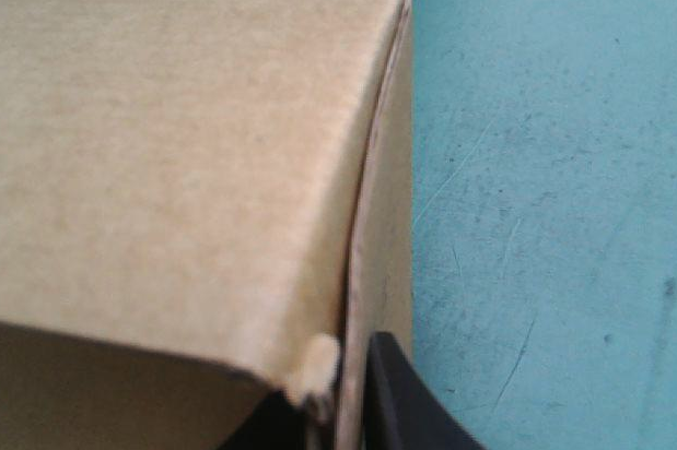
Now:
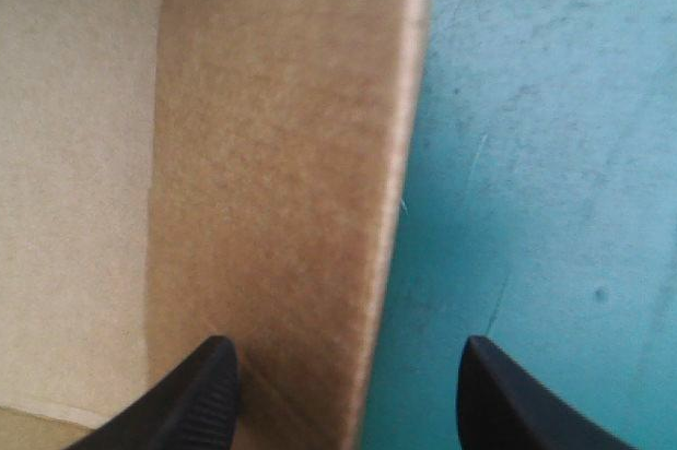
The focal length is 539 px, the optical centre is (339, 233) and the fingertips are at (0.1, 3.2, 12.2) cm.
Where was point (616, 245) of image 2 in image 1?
[618, 303]
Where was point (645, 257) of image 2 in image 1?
[641, 314]
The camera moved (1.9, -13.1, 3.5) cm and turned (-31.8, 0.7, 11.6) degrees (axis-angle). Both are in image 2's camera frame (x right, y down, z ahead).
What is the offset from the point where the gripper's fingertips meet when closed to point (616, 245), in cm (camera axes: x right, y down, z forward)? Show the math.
Match in image 1: (618, 303)
Lens distortion: small
Without the rotation = (618, 303) rotated by (31.8, -0.7, -11.6) degrees = (619, -77)
Disparity in y = -77 - 245 = -322 px
Pixels from centre = -77 - 233 = -310 px
Depth = (focal length · move down - pixels from centre · move ahead) / disparity = (539 · (-13.1) - (-310) · 3.5) / (-322) = (-7060.9 - (-1085)) / (-322) = -5975.9 / (-322) = 18.6 cm
Right of the camera = (x - centre x) · depth / focal length = (616 - 339) · 18.6 / 539 = 9.6 cm
Down from the camera = (y - centre y) · depth / focal length = (245 - 233) · 18.6 / 539 = 0.4 cm
Offset = (right, down, depth) - fingertips = (9.6, 0.4, 18.6) - (0.1, 3.2, 12.2) = (9.5, -2.8, 6.4) cm
If I closed now, would that point be between the fingertips? no
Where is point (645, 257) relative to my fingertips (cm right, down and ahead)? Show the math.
Match in image 1: (641, 314)
Lens distortion: small
Without the rotation = (641, 314) rotated by (31.8, -0.7, -11.6) degrees = (643, -68)
Disparity in y = -68 - 257 = -325 px
Pixels from centre = -68 - 233 = -301 px
Depth = (focal length · move down - pixels from centre · move ahead) / disparity = (539 · (-13.1) - (-301) · 3.5) / (-325) = (-7060.9 - (-1053.5)) / (-325) = -6007.4 / (-325) = 18.5 cm
Right of the camera = (x - centre x) · depth / focal length = (645 - 339) · 18.5 / 539 = 10.5 cm
Down from the camera = (y - centre y) · depth / focal length = (257 - 233) · 18.5 / 539 = 0.8 cm
Offset = (right, down, depth) - fingertips = (10.5, 0.8, 18.5) - (0.1, 3.2, 12.2) = (10.4, -2.4, 6.3) cm
If I closed now, would that point be between the fingertips? no
